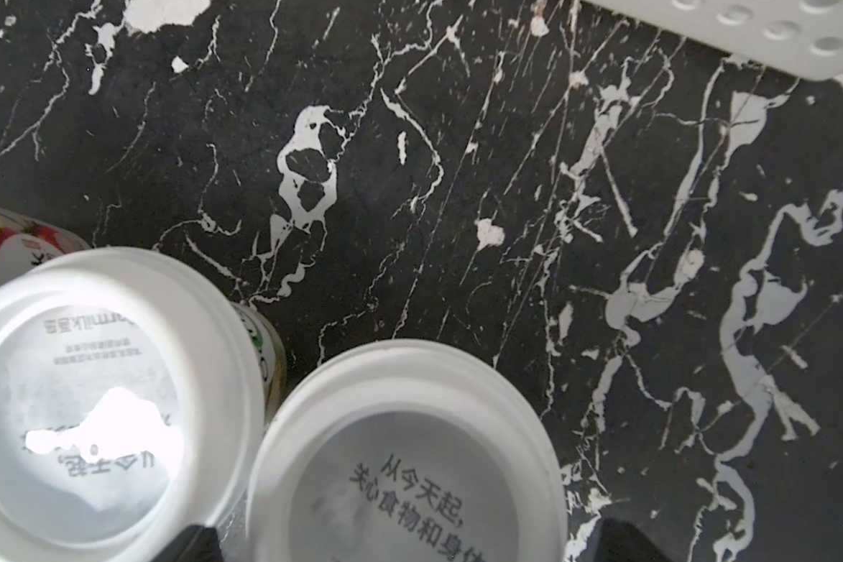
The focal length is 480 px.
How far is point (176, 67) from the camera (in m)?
0.185
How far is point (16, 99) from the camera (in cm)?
18.8
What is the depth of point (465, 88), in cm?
17.9
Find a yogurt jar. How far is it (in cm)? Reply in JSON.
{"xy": [406, 478], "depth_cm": 11.1}
